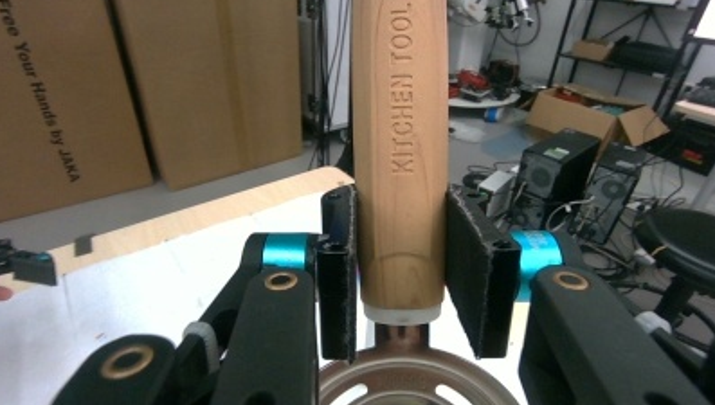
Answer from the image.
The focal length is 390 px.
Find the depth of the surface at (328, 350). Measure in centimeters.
Close to 8.0 cm.

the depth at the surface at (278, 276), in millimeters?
I'd estimate 69 mm.

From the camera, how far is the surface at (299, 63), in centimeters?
Maybe 218.0 cm.

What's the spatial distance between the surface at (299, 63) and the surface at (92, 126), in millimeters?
Somewhere around 1062 mm.

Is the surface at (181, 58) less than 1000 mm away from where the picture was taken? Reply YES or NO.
NO.

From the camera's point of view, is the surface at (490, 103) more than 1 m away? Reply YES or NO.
YES.

